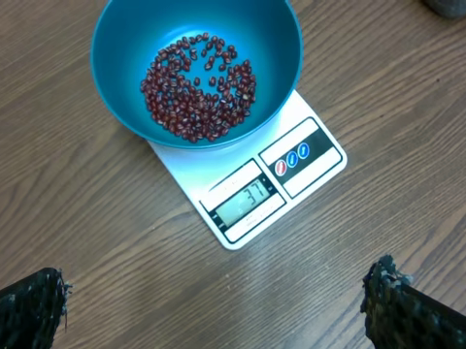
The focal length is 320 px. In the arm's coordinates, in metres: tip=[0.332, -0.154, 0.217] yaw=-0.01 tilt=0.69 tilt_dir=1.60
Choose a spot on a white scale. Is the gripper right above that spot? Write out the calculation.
White scale: pixel (246, 180)
Spot straight below the gripper: (223, 260)
Error right in the picture ≈ 0.022 m
Error up in the picture ≈ 0.076 m
Picture right, in the arm's axes = (cos(yaw), sin(yaw)) = (cos(-0.01), sin(-0.01)) = (1.000, -0.010)
Picture up, in the arm's axes = (-sin(yaw), cos(yaw)) = (0.010, 1.000)
Move = error right · picture right + error up · picture up = 0.022 · (1.000, -0.010) + 0.076 · (0.010, 1.000) = (0.023, 0.076) m
Goal = tip + move = (0.332, -0.154) + (0.023, 0.076) = (0.355, -0.078) m
Distance to move = √(0.023² + 0.076²) = 0.079 m
Lined up (within 0.02 m)? 0.079 ≥ 0.02, so no
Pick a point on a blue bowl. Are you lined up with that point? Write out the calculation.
Blue bowl: pixel (142, 24)
Spot straight below the gripper: (223, 260)
Error right in the picture ≈ -0.074 m
Error up in the picture ≈ 0.212 m
Picture right, in the arm's axes = (cos(yaw), sin(yaw)) = (cos(-0.01), sin(-0.01)) = (1.000, -0.010)
Picture up, in the arm's axes = (-sin(yaw), cos(yaw)) = (0.010, 1.000)
Move = error right · picture right + error up · picture up = -0.074 · (1.000, -0.010) + 0.212 · (0.010, 1.000) = (-0.072, 0.213) m
Goal = tip + move = (0.332, -0.154) + (-0.072, 0.213) = (0.260, 0.059) m
Distance to move = √((-0.072)² + 0.213²) = 0.225 m
Lined up (within 0.02 m)? 0.225 ≥ 0.02, so no
